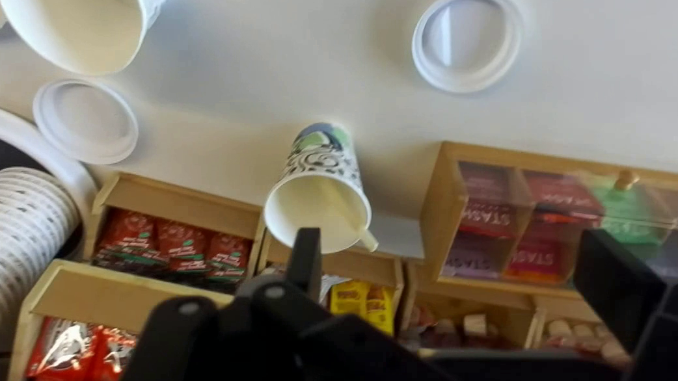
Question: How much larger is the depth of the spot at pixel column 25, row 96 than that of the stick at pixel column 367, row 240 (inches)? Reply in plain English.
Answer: The depth of the spot at pixel column 25, row 96 minus the depth of the stick at pixel column 367, row 240 comes out to 3.0 inches.

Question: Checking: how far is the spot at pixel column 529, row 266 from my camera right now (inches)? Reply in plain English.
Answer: The photo places the spot at pixel column 529, row 266 at a depth of 18.7 inches.

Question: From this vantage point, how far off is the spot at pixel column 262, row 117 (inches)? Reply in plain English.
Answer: The spot at pixel column 262, row 117 has a depth from the camera of 18.5 inches.

